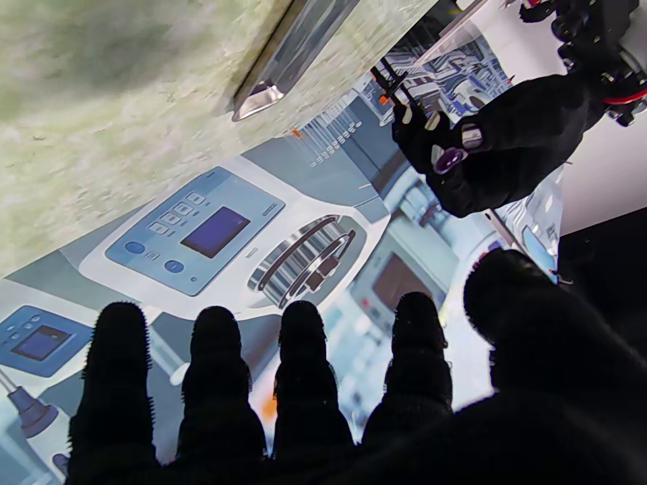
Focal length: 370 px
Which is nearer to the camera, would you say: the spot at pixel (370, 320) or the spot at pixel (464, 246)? spot at pixel (370, 320)
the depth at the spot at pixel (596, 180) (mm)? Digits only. 3513
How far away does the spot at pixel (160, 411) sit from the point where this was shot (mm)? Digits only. 526
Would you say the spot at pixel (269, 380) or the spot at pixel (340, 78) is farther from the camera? spot at pixel (340, 78)
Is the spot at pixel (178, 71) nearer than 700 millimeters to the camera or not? Yes
